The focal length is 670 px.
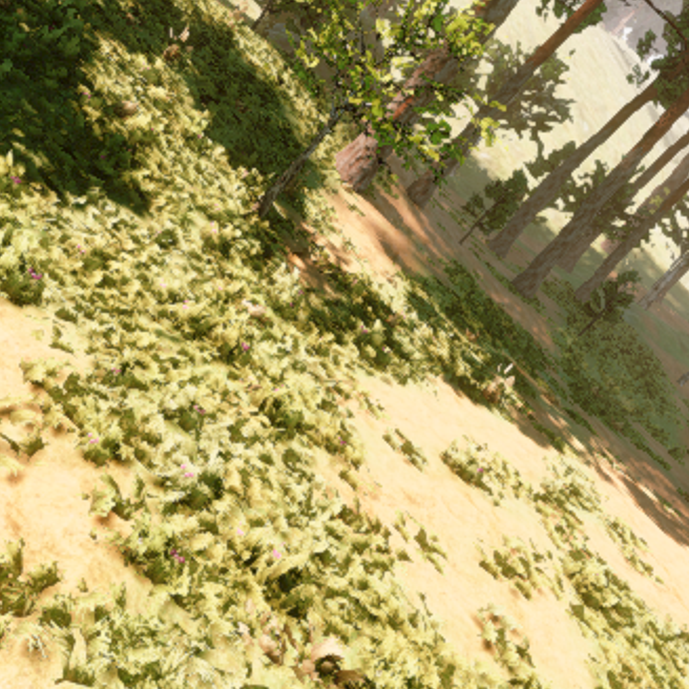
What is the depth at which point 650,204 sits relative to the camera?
1890 inches

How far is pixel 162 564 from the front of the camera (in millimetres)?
5181

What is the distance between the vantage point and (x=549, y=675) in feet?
25.8

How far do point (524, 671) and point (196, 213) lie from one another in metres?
7.79

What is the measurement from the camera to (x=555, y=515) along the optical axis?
11733mm

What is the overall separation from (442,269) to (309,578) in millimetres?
15412

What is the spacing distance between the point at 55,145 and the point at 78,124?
2.43ft

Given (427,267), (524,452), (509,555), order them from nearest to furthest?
1. (509,555)
2. (524,452)
3. (427,267)

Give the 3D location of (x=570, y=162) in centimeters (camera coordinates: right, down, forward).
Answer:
(1076, -884, 3166)

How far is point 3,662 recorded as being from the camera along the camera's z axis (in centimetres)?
402

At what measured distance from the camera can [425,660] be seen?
21.5 feet

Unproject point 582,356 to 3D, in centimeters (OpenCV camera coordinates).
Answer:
(1000, 25, 2929)

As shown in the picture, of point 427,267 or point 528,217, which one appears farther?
point 528,217

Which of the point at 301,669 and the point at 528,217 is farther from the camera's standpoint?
the point at 528,217

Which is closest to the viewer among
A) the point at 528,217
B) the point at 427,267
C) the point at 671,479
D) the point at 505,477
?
the point at 505,477

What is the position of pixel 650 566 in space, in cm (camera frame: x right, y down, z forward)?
(525, 369, 1265)

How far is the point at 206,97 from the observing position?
13.9 meters

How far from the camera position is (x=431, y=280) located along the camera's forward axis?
1863 centimetres

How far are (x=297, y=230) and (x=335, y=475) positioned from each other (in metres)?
6.83

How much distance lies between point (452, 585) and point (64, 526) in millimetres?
4584

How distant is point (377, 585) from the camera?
7.11m

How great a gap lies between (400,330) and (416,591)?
721 centimetres
